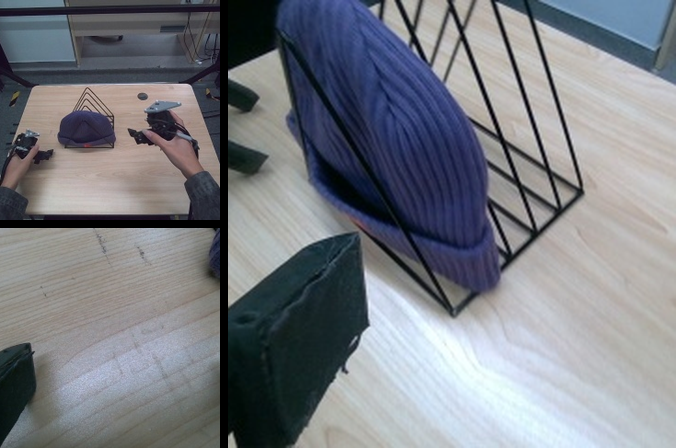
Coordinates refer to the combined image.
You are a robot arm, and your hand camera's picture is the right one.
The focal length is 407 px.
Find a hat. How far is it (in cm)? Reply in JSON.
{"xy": [391, 148], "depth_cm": 21.6}
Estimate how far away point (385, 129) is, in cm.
21.0
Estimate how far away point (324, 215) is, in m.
0.347
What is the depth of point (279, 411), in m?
0.060
